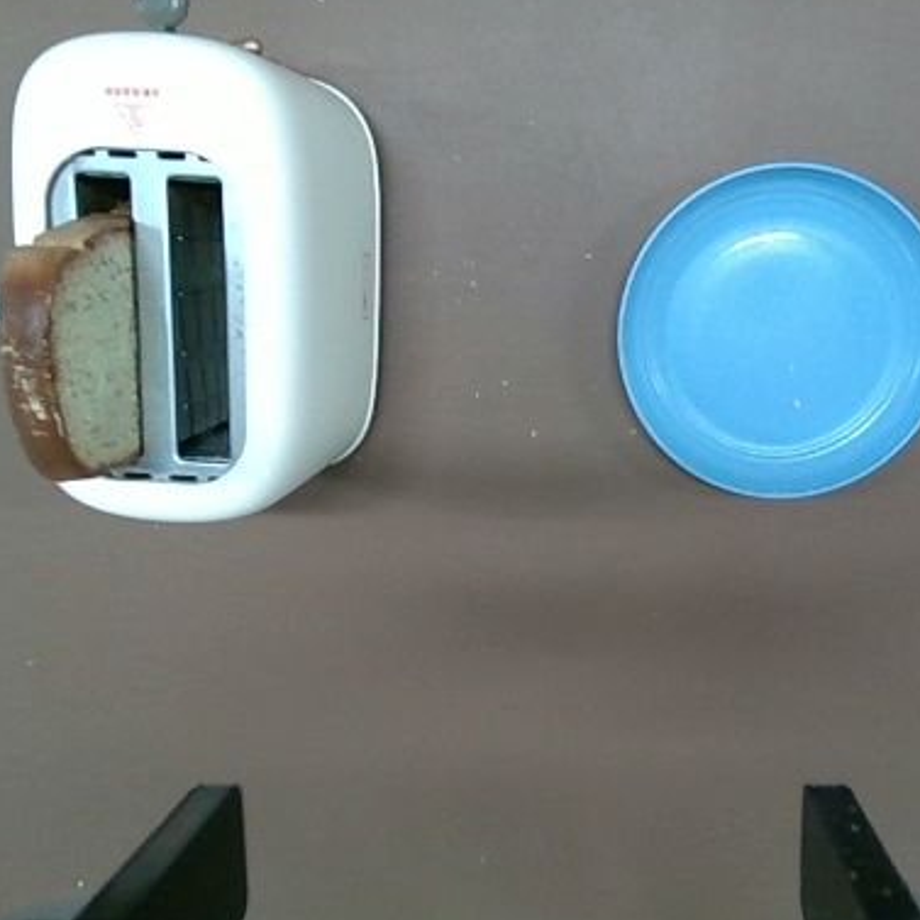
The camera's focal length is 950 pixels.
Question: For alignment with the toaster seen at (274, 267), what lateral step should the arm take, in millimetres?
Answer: For the fingers to line up with the toaster seen at (274, 267), the hand should shift 130mm left.

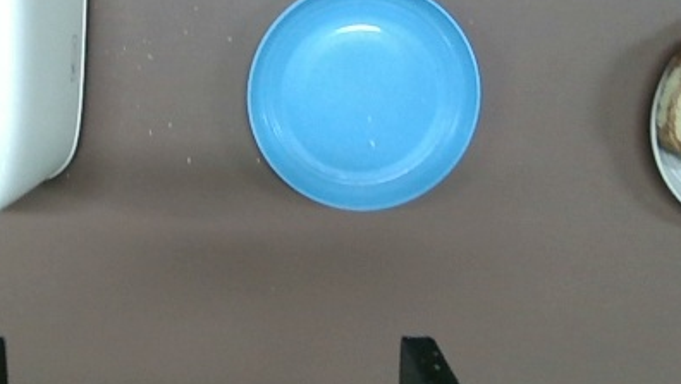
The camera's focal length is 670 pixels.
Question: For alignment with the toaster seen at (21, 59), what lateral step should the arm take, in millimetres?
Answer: For the fingers to line up with the toaster seen at (21, 59), the hand should shift 142mm left.

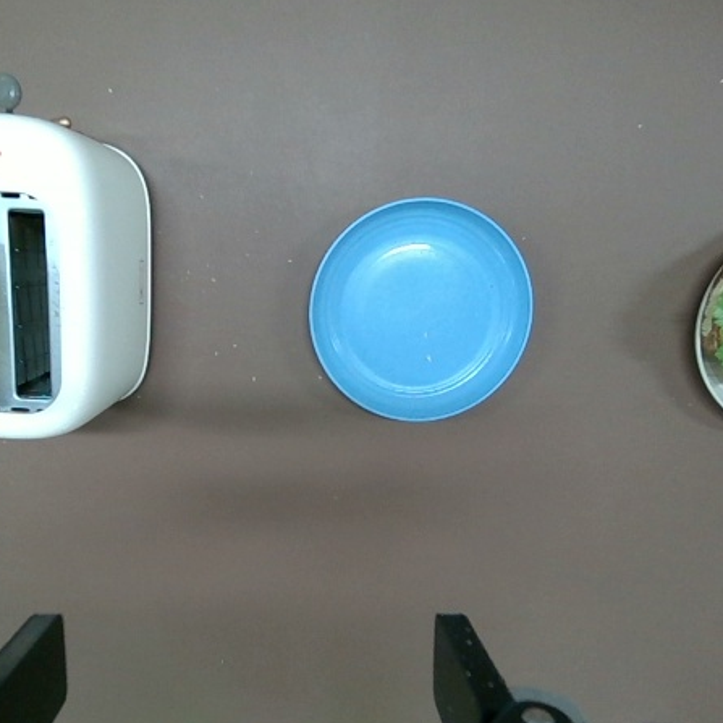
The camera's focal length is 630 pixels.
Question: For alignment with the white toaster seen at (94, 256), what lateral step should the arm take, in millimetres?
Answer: For the fingers to line up with the white toaster seen at (94, 256), the hand should shift 126mm left.

